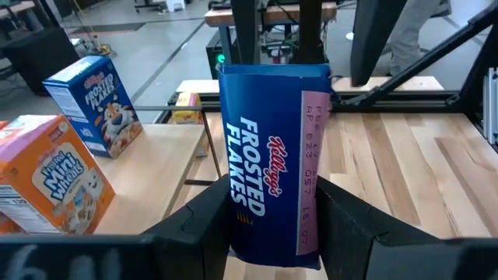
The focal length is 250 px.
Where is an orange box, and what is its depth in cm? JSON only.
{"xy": [56, 190], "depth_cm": 22.5}
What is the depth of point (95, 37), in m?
4.290
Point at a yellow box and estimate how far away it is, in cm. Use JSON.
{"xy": [189, 99], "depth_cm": 51.1}
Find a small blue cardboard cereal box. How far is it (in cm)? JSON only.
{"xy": [85, 88], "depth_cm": 30.3}
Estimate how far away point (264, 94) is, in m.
0.077
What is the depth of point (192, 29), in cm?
414.5
